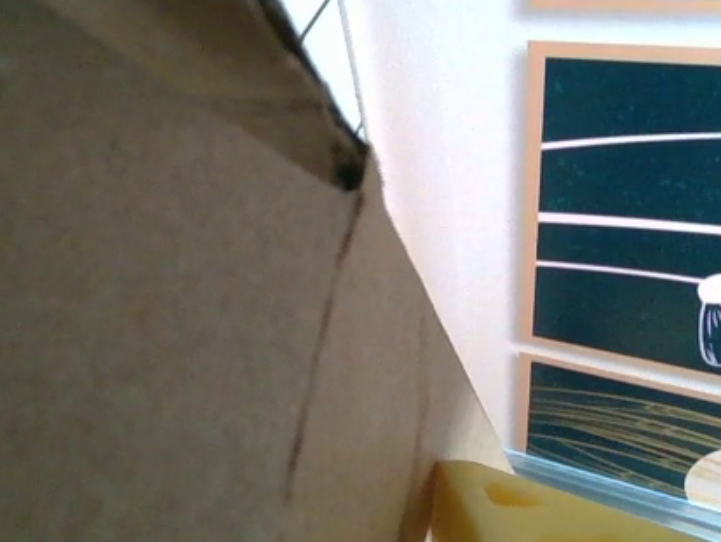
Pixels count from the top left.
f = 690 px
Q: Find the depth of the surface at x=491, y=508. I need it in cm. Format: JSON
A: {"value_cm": 7.9}
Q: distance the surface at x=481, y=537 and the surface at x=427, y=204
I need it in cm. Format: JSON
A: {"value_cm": 50.4}
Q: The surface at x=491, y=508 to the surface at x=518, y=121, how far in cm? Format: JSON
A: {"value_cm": 42.8}
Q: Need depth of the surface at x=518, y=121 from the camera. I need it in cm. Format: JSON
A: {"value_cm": 47.7}
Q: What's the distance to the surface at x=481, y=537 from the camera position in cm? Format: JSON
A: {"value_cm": 7.5}
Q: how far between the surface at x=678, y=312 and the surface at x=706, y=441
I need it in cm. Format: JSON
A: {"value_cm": 20.2}
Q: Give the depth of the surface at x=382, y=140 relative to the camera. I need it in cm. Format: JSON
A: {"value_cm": 52.3}
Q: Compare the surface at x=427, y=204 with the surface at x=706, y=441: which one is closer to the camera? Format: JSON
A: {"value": "surface at x=427, y=204"}
